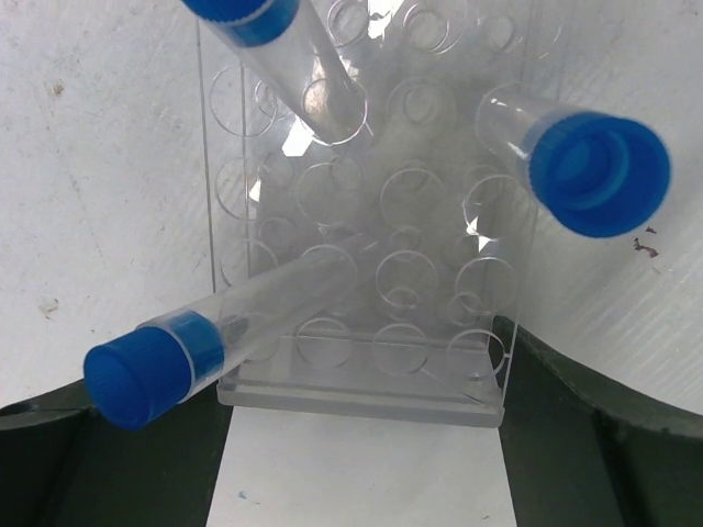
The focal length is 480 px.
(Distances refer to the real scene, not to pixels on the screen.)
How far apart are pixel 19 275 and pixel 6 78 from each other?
0.203 ft

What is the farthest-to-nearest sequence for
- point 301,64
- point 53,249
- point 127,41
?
point 53,249, point 127,41, point 301,64

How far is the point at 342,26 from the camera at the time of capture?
0.401 ft

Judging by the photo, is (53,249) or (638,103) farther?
(53,249)

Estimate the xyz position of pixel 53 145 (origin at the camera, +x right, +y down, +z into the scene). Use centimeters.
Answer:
(-8.8, -3.5, 14.6)

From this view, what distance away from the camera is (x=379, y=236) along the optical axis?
0.447 ft

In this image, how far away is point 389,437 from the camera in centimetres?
16.9

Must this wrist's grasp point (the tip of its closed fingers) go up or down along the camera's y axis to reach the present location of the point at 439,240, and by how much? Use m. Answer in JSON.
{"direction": "up", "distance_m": 0.025}

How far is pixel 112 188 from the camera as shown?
148 millimetres

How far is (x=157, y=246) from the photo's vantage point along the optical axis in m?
0.153

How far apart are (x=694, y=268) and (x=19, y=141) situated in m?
0.205

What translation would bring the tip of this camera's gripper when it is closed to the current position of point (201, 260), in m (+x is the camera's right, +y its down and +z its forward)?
(-0.051, -0.020, 0.004)

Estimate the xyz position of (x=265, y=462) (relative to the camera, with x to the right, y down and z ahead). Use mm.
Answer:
(-32, 75, 179)

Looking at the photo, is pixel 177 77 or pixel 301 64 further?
pixel 177 77

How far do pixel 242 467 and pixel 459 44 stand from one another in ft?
0.532

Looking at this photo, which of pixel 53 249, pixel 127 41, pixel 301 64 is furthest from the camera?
pixel 53 249

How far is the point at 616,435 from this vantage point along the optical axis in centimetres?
6.4

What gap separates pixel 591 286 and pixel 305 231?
0.088 metres

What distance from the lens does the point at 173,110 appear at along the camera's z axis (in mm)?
138

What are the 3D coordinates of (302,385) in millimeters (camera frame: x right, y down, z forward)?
(-13, 32, 126)

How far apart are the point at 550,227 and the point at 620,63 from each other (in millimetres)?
46

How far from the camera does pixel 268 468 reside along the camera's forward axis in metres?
0.180

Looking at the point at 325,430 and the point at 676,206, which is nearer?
the point at 676,206

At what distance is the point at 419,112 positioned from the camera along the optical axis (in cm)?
12.7

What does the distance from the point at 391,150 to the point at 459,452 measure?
109mm

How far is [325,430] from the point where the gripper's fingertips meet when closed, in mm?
49

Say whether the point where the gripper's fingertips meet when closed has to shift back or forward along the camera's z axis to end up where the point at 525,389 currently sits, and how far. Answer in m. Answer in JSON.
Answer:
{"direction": "back", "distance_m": 0.044}
